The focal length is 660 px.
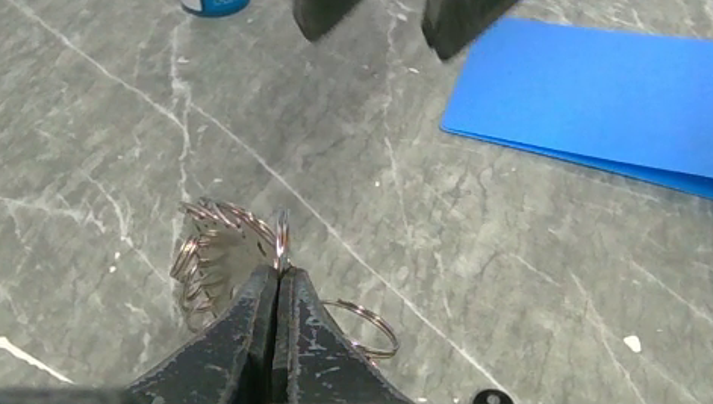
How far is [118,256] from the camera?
0.397 m

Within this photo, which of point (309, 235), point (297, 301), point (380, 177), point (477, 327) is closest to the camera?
point (297, 301)

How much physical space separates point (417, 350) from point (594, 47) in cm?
31.7

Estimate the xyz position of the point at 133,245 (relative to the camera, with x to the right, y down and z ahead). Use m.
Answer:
(-0.140, 0.028, 0.402)

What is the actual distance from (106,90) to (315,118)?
167mm

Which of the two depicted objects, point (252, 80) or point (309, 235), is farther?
point (252, 80)

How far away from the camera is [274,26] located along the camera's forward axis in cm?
56.5

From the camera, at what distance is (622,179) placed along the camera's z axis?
460mm

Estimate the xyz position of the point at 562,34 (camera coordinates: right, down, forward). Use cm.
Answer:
(17.2, -14.1, 56.0)

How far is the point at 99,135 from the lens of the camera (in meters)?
0.467

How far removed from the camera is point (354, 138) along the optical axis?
1.559 ft

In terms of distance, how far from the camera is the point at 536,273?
404mm

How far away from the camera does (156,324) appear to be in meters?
0.367

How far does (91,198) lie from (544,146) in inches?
12.34

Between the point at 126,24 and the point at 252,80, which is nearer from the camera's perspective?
the point at 252,80

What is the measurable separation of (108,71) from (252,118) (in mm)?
133

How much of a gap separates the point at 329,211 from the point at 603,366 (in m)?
0.185

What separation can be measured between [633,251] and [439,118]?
6.41 inches

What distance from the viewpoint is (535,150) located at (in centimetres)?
47.2

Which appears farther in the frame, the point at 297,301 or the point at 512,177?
the point at 512,177

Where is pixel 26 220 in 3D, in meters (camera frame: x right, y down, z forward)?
(-0.216, 0.012, 0.411)

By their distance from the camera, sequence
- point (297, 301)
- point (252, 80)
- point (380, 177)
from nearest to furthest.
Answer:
point (297, 301)
point (380, 177)
point (252, 80)

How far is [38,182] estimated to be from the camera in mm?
434
